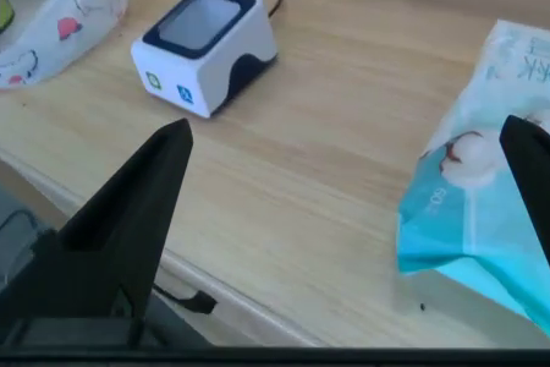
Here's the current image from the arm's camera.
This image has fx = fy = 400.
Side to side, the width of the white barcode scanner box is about 0.14m.
